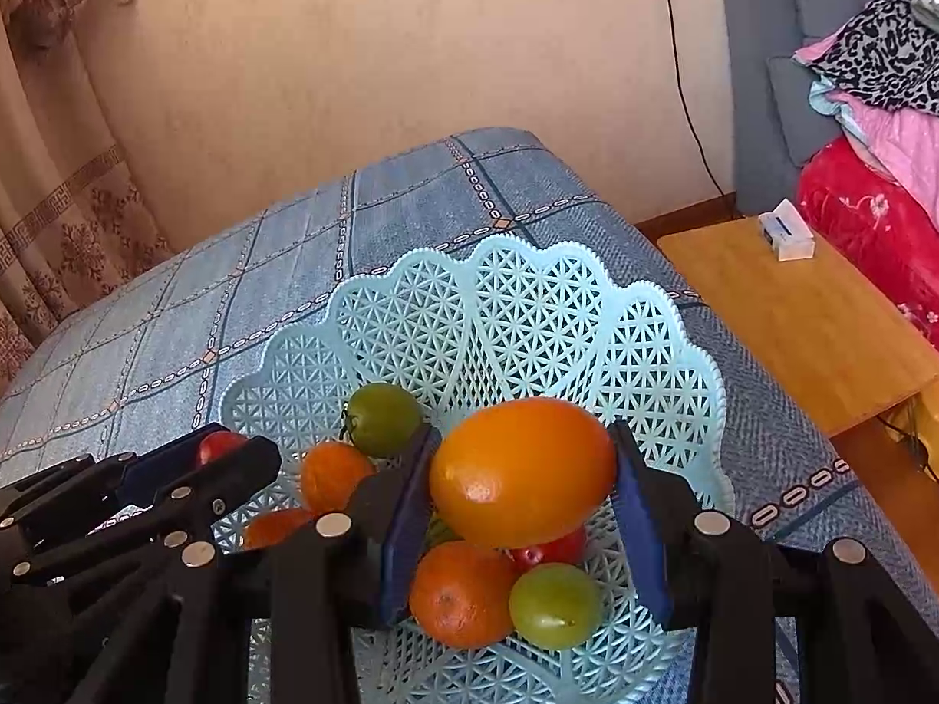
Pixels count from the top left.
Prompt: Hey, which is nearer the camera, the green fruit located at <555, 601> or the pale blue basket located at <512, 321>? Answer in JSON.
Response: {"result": "green fruit"}

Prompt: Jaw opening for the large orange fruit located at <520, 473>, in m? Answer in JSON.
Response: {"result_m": 0.042}

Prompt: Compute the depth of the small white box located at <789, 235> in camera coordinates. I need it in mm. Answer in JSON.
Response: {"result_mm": 882}

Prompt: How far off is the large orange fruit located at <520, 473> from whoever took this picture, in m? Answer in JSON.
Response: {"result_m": 0.093}

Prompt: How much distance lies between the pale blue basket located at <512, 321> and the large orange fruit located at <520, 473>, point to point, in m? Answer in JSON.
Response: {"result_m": 0.124}

